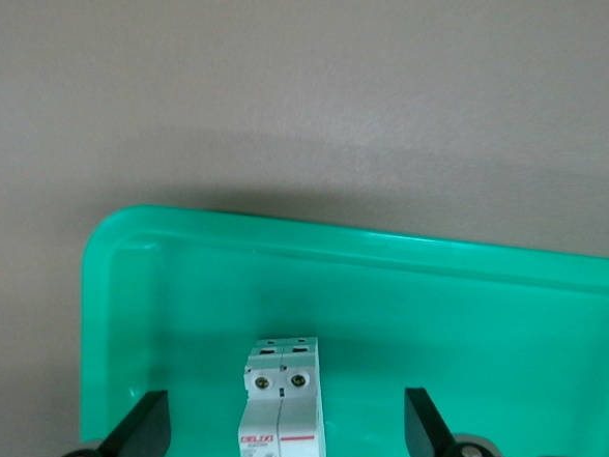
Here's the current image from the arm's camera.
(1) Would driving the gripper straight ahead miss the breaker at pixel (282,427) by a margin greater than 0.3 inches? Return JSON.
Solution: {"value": true}
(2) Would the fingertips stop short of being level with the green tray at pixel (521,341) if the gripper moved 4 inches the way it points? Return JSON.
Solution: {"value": false}
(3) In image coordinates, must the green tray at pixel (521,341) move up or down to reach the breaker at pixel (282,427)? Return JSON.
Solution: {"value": "down"}
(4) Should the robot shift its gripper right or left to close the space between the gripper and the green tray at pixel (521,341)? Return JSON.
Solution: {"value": "right"}
